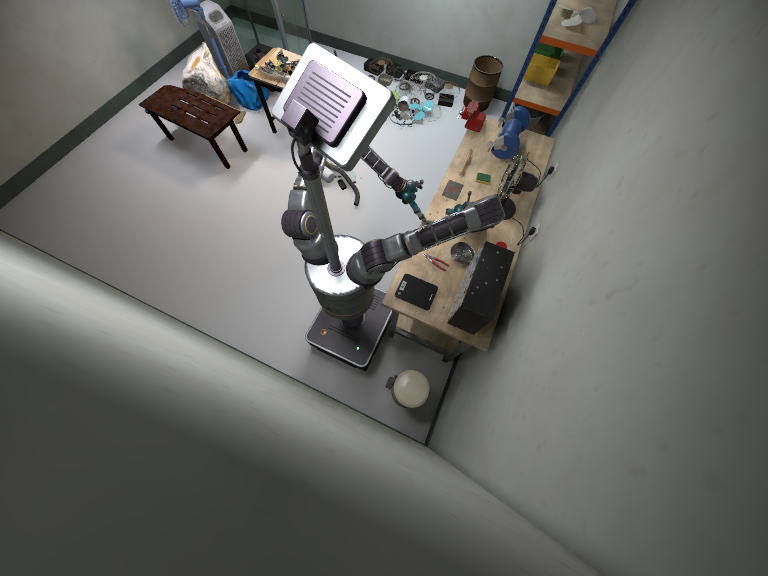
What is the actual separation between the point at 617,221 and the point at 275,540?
1113 millimetres

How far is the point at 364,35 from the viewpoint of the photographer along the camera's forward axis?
3.808 metres

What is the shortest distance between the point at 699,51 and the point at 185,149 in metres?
4.119

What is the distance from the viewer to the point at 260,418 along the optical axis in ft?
1.215

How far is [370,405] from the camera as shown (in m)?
2.308

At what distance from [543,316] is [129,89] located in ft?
16.671

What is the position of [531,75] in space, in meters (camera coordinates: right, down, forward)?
(1.217, -1.754, 2.396)

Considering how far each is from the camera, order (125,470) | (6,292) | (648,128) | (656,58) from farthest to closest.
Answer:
(656,58) → (648,128) → (6,292) → (125,470)

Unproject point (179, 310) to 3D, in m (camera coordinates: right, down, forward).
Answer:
(-1.812, 0.199, 2.573)

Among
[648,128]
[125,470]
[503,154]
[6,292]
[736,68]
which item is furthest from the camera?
[503,154]

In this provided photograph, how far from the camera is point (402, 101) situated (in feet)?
11.995

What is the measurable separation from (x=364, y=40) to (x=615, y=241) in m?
4.462

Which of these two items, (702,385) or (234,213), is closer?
(702,385)

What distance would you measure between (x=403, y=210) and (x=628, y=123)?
2.089 meters

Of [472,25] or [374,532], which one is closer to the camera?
[374,532]

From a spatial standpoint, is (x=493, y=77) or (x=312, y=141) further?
(x=493, y=77)

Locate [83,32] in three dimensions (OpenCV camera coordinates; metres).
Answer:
(-3.086, -2.624, 2.982)

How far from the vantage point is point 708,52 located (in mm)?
795

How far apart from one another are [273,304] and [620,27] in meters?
3.138

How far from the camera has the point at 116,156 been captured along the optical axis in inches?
127.68

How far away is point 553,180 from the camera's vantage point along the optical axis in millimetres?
1816

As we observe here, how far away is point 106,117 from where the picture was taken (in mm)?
3426

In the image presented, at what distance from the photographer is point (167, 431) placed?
0.195m
